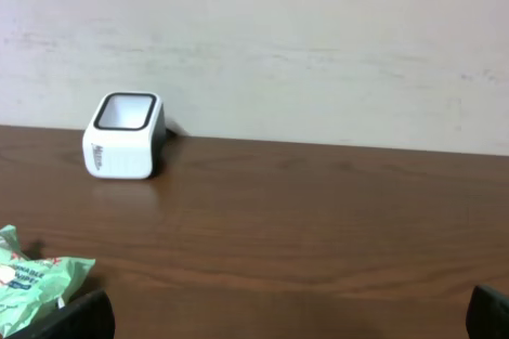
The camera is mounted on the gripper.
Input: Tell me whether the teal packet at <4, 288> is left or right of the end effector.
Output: left
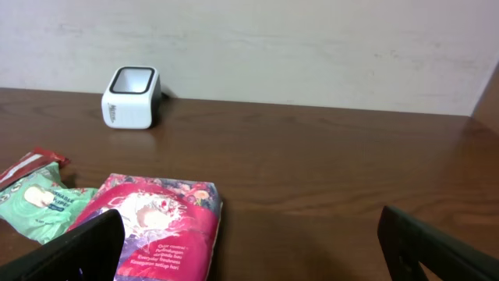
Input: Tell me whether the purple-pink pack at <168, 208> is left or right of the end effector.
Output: left
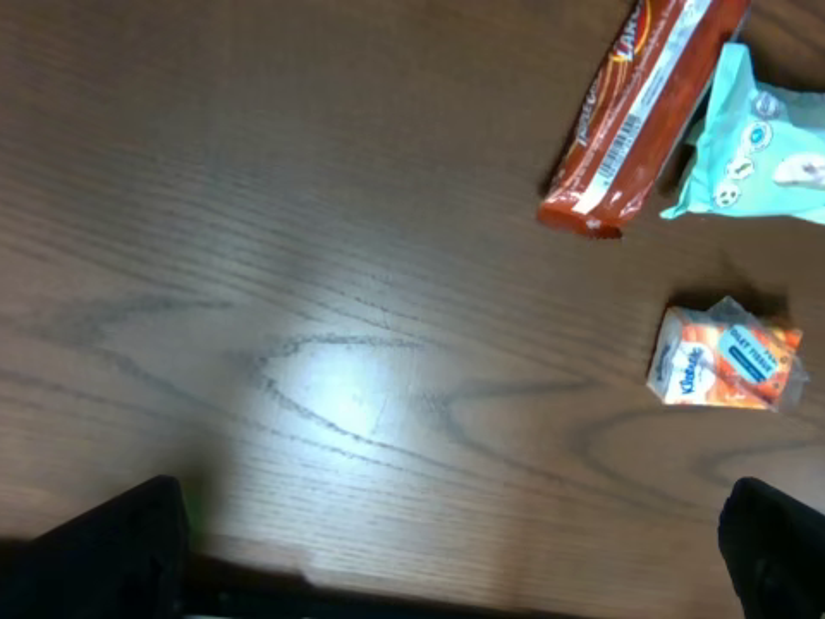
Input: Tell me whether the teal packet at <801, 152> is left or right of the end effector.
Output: right
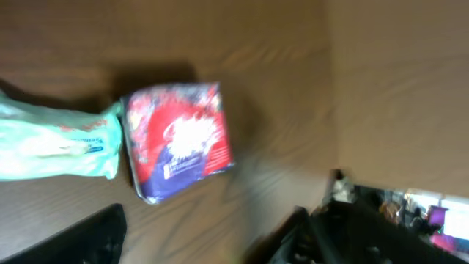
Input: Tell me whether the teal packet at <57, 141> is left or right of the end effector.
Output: left
